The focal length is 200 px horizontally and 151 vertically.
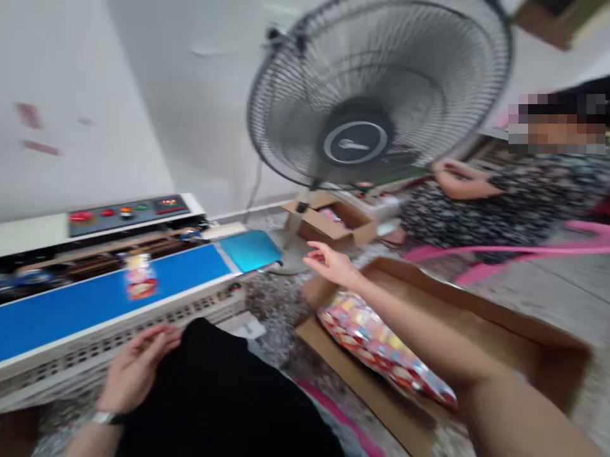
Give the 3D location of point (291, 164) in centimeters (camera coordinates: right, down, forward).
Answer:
(-3.8, -23.2, 54.2)

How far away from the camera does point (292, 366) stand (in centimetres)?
72.9

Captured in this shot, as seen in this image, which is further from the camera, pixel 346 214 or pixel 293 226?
pixel 346 214

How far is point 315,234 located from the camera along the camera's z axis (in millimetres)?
887

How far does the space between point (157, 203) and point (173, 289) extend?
0.979ft

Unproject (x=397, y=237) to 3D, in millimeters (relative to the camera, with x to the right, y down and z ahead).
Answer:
(525, 69, 1246)

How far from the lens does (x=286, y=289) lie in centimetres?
94.6

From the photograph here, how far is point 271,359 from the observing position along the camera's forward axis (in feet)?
2.362

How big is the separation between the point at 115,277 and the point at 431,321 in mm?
626

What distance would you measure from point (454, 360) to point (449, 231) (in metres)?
0.935

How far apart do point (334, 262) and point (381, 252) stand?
3.245 feet

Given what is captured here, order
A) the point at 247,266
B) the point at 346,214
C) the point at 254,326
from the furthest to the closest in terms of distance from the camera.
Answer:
the point at 346,214, the point at 254,326, the point at 247,266

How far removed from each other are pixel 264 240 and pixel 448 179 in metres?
0.997

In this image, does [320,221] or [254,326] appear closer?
[254,326]

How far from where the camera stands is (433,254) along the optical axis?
118.8 cm

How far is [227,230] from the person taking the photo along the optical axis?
22.20 inches

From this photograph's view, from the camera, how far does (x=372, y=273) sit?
0.745 meters

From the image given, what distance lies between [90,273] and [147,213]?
0.222 m

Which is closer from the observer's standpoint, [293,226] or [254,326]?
[254,326]

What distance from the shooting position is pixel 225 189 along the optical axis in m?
0.863

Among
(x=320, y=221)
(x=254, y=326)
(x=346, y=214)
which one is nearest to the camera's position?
(x=254, y=326)

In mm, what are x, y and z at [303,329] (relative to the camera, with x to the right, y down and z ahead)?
(-6, 363, 551)

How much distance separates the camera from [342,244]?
37.49 inches
